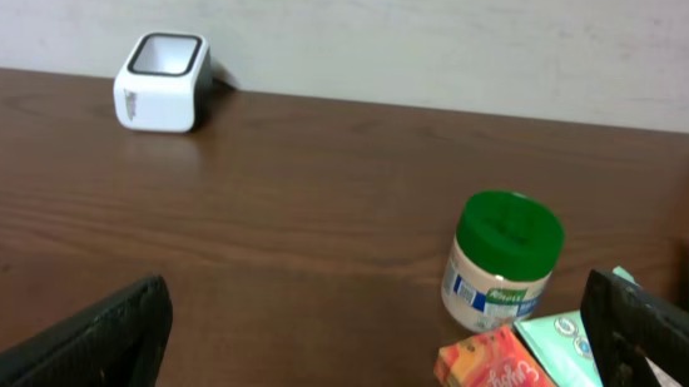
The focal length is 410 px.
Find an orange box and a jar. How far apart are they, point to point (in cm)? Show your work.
Orange box: at (489, 361), depth ≈ 23.5 cm
Jar: at (507, 238), depth ≈ 25.2 cm
Difference across the image ≈ 7.0 cm
Depth difference = 25.2 - 23.5 = 1.7 cm
Straight-line distance = sqrt(difference across the image^2 + depth difference^2) = sqrt(7.0^2 + 1.7^2) = 7.2 cm
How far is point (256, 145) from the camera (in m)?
0.480
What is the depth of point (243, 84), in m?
0.616
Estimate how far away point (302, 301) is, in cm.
29.6
